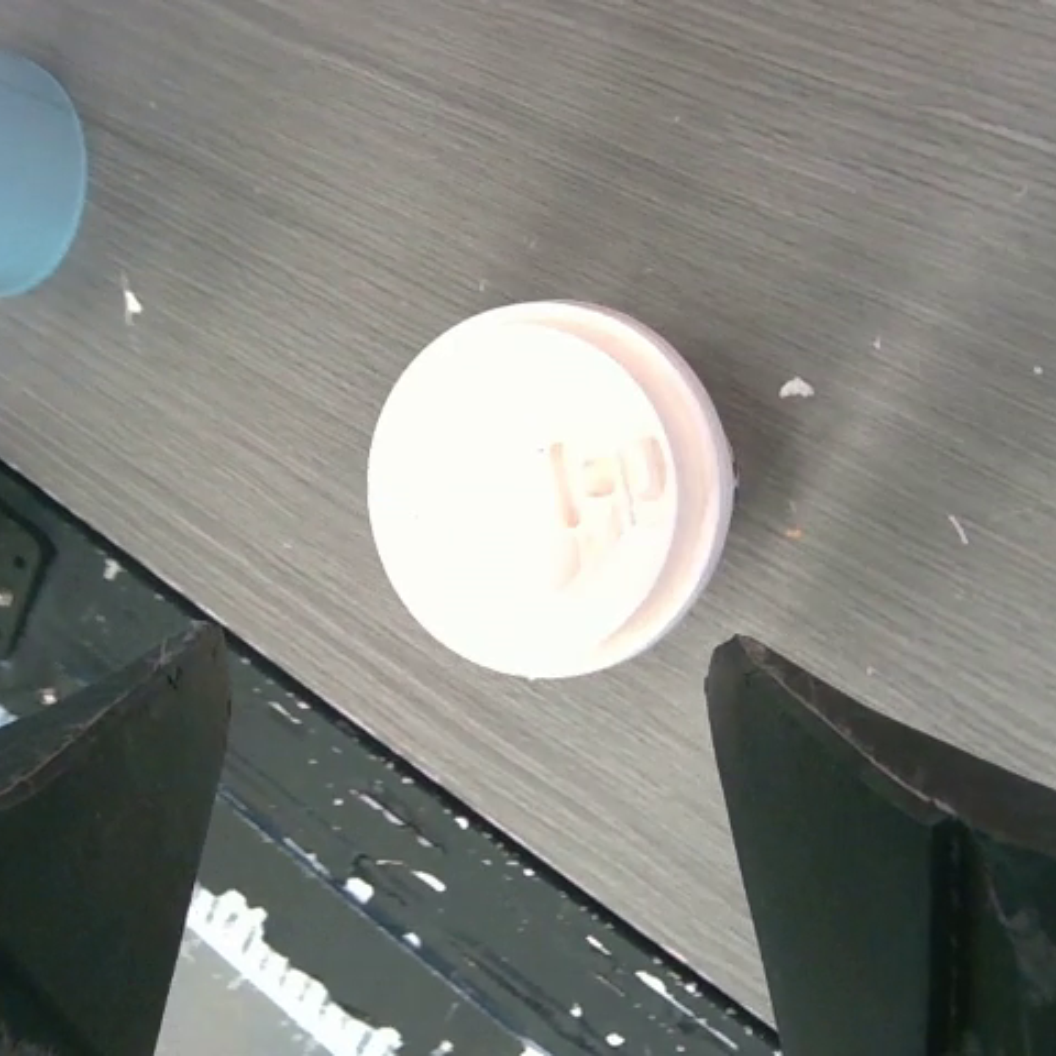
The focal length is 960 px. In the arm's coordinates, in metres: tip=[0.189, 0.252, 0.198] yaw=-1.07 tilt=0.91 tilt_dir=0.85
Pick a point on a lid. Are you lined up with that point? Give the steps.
Lid: at (553, 452)
Going straight down, the gripper lands at: (600, 609)
Gap right in the image ≈ -0.011 m
Gap up in the image ≈ 0.036 m
Image right, in the arm's axes = (cos(yaw), sin(yaw)) = (cos(-1.07), sin(-1.07)) = (0.480, -0.877)
Image up, in the arm's axes = (-sin(yaw), cos(yaw)) = (0.877, 0.480)
Move = gap right × image right + gap up × image up = -0.011 × (0.480, -0.877) + 0.036 × (0.877, 0.480) = (0.026, 0.027) m
New position = tip + move = (0.189, 0.252) + (0.026, 0.027) = (0.215, 0.279) m
Distance to move = √(0.026² + 0.027²) = 0.037 m
Lined up (within 0.02 m)? 0.037 ≥ 0.02, so no
